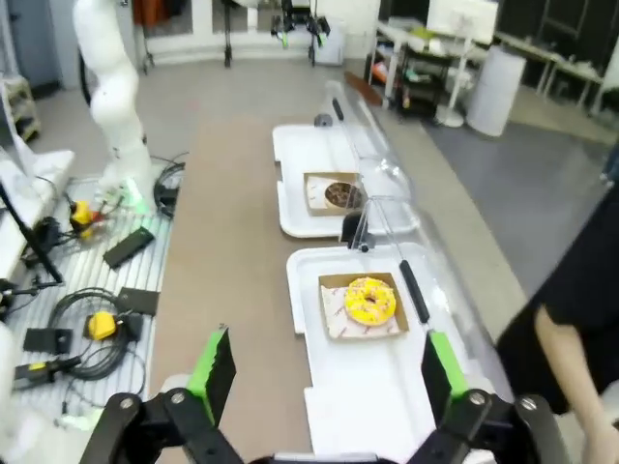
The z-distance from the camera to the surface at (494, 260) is 6.4 feet.
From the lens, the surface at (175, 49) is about 12.0 feet away.
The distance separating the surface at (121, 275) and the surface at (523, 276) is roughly 6.8 feet.
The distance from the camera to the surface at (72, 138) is 8.3 feet.
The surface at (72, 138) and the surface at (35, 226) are 7.5 feet apart.
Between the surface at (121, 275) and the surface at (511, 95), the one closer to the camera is the surface at (121, 275).
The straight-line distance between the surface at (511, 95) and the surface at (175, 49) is 12.5 feet.
